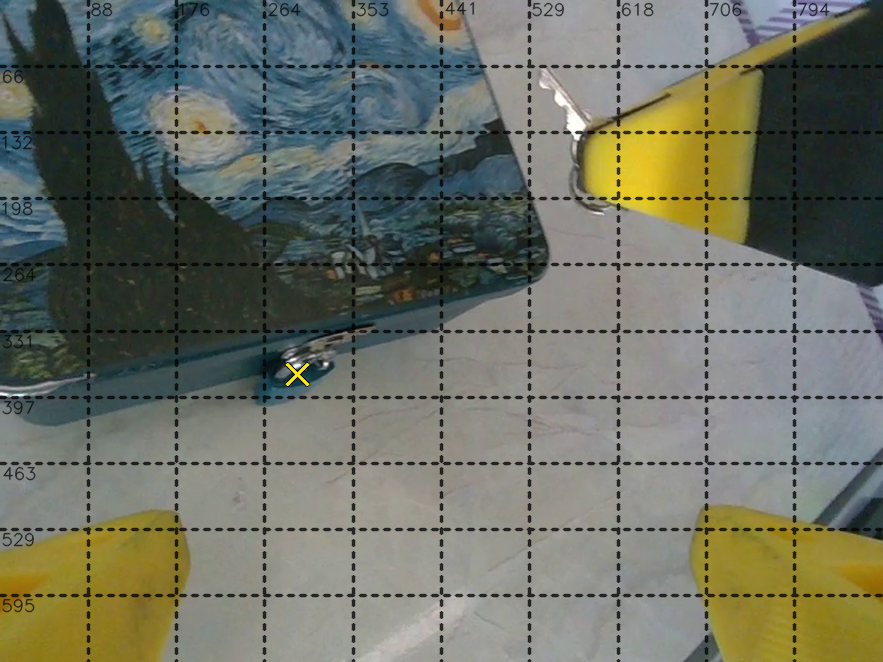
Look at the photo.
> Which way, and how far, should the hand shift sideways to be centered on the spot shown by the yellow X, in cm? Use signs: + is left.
4.8
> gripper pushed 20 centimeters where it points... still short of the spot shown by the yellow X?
nope
